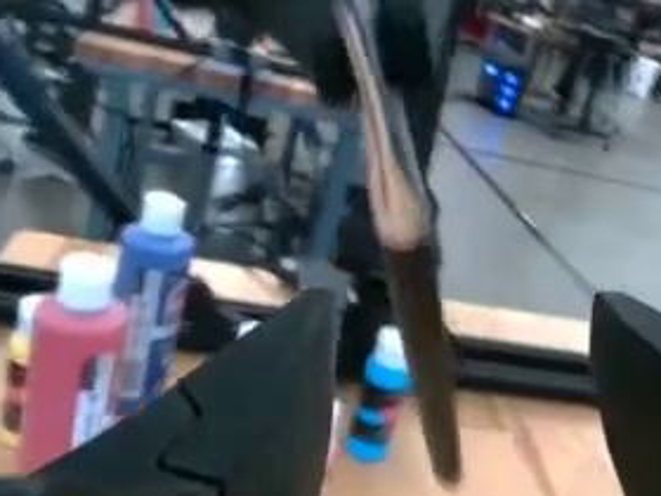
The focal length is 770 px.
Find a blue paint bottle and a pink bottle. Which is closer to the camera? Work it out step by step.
Blue paint bottle: at (154, 237), depth ≈ 52.6 cm
Pink bottle: at (81, 324), depth ≈ 40.6 cm
Comparison: 40.6 < 52.6
Closer: pink bottle
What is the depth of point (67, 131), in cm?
58.4
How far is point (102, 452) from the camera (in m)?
0.062
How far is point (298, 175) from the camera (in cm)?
301.0
